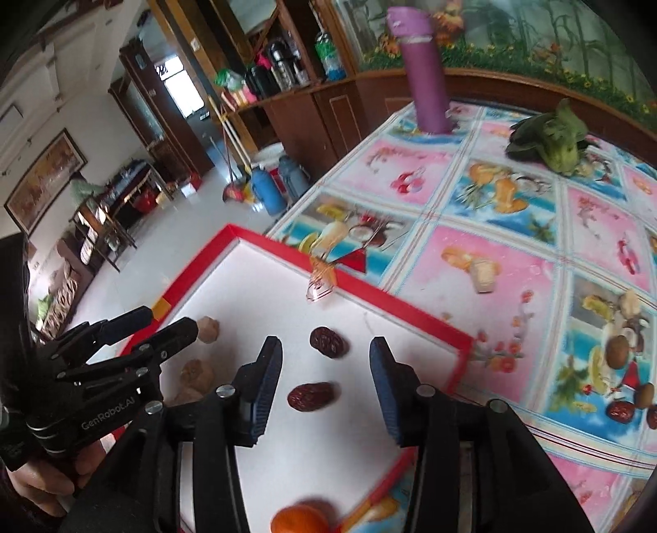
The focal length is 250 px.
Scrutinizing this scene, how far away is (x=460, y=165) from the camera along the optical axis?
0.881 ft

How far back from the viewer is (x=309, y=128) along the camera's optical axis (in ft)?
4.195

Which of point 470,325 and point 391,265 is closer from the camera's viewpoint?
point 470,325

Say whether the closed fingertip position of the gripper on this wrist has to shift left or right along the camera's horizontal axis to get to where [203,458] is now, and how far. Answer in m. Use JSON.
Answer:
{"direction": "left", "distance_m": 0.032}

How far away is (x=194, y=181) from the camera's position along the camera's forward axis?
2758 millimetres

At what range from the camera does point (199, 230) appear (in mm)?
2008

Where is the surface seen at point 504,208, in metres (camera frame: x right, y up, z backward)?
(0.184, 0.071, -0.206)

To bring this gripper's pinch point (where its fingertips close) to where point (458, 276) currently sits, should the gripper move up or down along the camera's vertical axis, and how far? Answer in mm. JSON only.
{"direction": "up", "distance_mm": 37}

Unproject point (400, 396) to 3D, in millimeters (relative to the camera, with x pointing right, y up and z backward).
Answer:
(26, -41, -78)

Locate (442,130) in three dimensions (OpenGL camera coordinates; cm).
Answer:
(19.0, 23.8, -32.8)

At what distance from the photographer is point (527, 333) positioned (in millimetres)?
137

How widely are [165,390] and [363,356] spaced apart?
0.193 metres

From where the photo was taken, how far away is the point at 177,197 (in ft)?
9.563

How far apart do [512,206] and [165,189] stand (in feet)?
12.464

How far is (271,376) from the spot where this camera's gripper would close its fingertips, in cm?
4.4

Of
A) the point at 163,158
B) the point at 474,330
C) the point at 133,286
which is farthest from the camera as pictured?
the point at 163,158

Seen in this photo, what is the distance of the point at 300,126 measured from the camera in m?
1.300

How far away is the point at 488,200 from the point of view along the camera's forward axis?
0.220 meters

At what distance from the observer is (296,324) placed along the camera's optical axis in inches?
7.82

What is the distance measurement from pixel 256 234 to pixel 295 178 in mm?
1375

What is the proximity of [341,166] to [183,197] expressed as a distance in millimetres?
3242

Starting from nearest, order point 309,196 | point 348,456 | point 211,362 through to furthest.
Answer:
point 348,456 → point 211,362 → point 309,196

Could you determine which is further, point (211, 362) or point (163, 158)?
point (163, 158)

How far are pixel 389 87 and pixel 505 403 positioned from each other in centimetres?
134.0

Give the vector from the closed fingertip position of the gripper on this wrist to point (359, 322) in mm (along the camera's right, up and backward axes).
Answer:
(24, 3, -56)

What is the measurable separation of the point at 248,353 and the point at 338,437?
0.099 meters

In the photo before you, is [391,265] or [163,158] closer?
[391,265]
